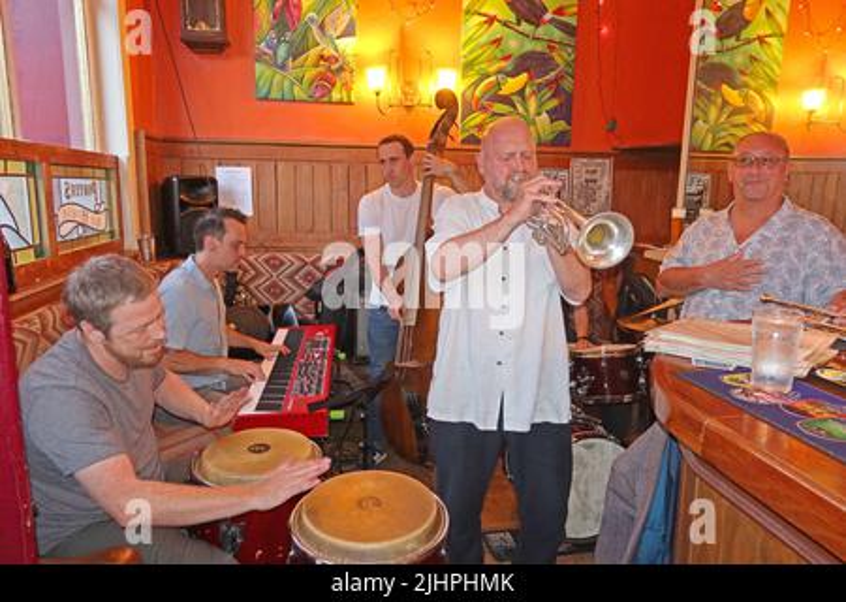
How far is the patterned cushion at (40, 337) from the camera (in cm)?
218.9
